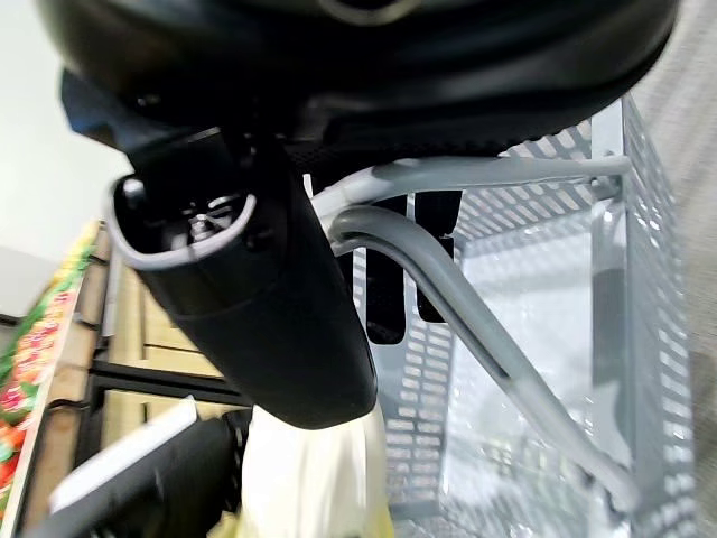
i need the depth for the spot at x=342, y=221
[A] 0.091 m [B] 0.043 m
[A] 0.091 m
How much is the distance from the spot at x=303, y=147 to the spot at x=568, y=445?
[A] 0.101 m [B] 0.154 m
[B] 0.154 m
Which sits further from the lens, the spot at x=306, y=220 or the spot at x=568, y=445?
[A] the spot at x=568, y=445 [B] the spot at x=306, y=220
[A] the spot at x=568, y=445
